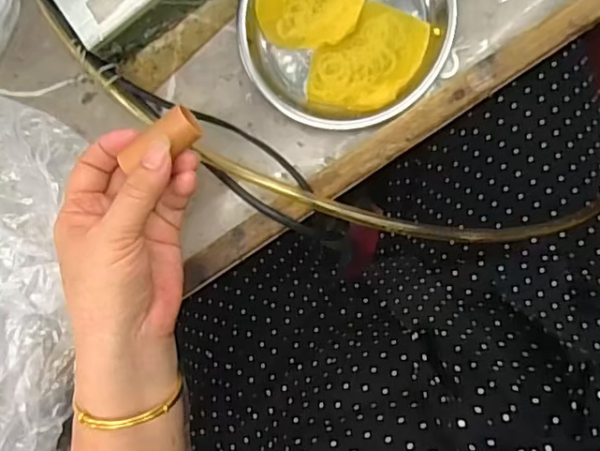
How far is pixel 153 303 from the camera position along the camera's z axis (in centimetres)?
30.3

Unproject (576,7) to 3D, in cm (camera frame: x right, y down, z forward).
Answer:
(15.8, -12.4, 35.1)

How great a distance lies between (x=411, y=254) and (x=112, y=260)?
0.949 feet

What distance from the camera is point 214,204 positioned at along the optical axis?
0.396 meters

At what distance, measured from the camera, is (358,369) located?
370mm

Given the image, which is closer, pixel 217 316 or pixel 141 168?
pixel 141 168

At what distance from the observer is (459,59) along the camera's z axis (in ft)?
1.265

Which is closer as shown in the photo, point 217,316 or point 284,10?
point 284,10

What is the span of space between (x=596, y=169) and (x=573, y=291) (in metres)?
0.105

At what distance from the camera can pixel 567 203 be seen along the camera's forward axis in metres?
0.451

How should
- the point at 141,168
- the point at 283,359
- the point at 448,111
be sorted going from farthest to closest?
the point at 283,359
the point at 448,111
the point at 141,168

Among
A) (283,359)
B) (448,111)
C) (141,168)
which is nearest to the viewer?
(141,168)

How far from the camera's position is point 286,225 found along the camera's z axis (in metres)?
0.368

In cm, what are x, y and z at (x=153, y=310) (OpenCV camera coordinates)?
(-7.8, 4.6, 30.4)

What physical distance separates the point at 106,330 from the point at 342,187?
166mm

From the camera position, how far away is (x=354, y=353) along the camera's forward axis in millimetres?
388

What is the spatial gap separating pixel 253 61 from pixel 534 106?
0.730 ft

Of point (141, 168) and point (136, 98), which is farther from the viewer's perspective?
point (136, 98)

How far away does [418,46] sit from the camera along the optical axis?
37.6 cm

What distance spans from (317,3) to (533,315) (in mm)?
250

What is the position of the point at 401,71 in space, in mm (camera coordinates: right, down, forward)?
(63, -96, 377)

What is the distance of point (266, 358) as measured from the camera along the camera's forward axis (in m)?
0.467

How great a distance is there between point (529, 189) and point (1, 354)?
0.389 m
